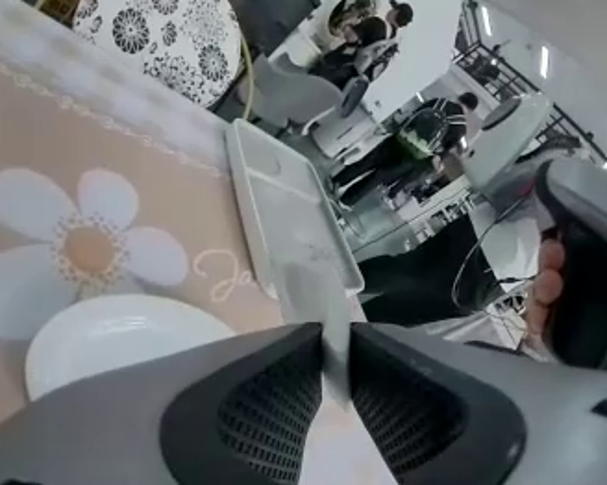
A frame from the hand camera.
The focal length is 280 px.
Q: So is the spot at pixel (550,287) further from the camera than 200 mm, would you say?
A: No
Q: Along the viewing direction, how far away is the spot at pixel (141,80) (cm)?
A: 32.2 cm
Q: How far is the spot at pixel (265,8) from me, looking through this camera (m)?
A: 1.350 m
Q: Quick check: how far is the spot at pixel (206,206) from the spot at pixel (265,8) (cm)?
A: 172.8 cm
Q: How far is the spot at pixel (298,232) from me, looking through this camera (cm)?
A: 44.7 cm
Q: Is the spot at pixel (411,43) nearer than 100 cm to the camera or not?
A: No
